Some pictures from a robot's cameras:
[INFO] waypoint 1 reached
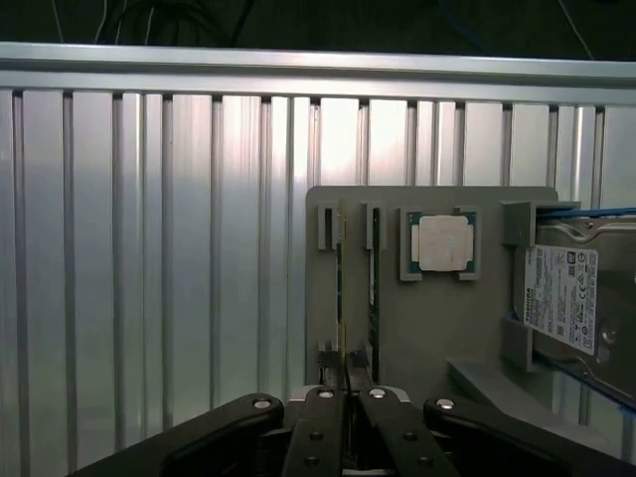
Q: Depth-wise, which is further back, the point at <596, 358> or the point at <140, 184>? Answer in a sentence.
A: I think the point at <140, 184>.
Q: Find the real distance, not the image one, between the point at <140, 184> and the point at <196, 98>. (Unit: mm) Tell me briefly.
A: Just about 83 millimeters.
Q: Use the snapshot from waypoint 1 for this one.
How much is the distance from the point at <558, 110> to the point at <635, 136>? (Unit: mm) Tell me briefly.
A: 70 millimeters or so.
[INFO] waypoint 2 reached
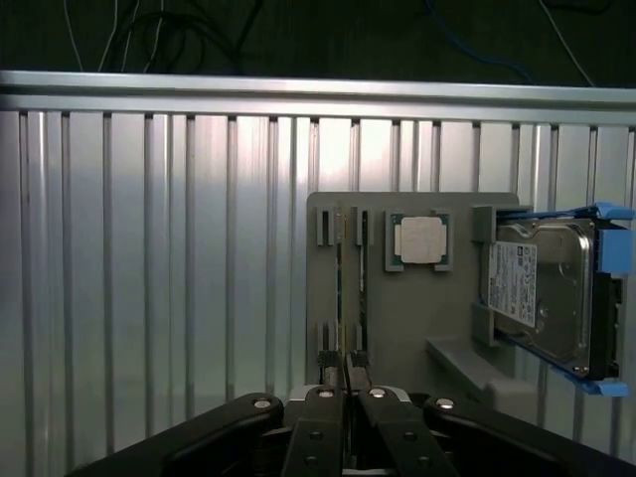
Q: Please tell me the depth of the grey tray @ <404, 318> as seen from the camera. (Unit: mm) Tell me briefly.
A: Roughly 380 millimeters from the viewpoint.
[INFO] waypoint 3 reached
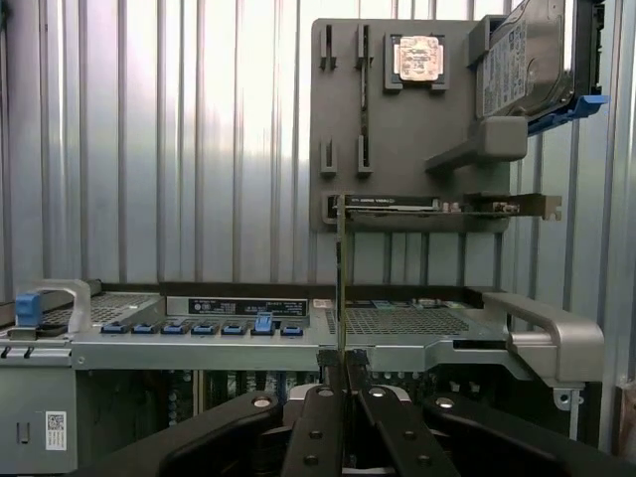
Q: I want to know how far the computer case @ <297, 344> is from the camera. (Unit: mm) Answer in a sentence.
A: Its depth is about 248 millimeters.
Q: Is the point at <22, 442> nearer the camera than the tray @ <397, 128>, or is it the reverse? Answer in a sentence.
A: It looks like the point at <22, 442> is nearer.
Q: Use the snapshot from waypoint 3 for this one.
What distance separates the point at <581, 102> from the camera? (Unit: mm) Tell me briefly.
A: About 252 millimeters from the camera.
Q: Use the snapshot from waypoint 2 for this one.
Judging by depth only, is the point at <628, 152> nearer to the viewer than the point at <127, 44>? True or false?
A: True.
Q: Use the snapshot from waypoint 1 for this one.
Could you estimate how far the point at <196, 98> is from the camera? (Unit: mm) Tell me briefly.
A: Estimated at 315 millimeters.
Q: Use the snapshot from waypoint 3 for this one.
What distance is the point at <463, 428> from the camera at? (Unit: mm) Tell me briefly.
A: Depth: 92 millimeters.
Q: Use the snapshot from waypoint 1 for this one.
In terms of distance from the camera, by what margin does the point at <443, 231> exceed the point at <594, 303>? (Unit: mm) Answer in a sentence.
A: The point at <443, 231> is farther by 79 millimeters.
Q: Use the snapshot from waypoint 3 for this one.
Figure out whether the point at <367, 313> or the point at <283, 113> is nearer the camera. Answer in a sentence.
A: The point at <367, 313> is closer.
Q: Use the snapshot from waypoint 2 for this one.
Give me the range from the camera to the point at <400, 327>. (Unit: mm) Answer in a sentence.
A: Its depth is about 381 millimeters.
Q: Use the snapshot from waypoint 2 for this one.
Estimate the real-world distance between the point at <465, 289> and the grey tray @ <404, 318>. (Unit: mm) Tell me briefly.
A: Estimated: 67 millimeters.
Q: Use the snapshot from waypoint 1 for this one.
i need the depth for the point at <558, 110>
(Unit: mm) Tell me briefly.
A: Approximately 325 millimeters.
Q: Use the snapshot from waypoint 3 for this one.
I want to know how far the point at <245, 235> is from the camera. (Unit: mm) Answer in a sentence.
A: I'd estimate 408 millimeters.
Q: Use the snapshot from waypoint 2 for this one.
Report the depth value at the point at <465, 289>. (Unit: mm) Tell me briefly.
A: Looks like 381 millimeters.
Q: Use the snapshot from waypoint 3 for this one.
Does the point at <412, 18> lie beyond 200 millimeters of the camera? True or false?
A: True.
